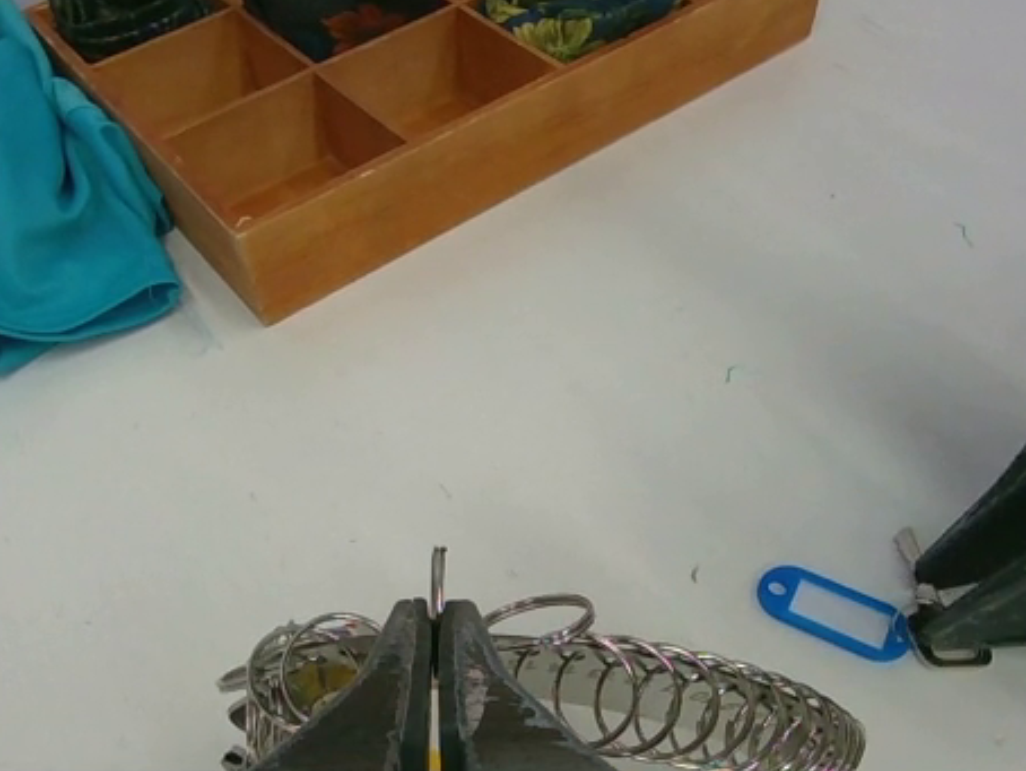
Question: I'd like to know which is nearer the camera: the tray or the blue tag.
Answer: The blue tag

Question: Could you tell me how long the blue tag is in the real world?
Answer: 0.049 m

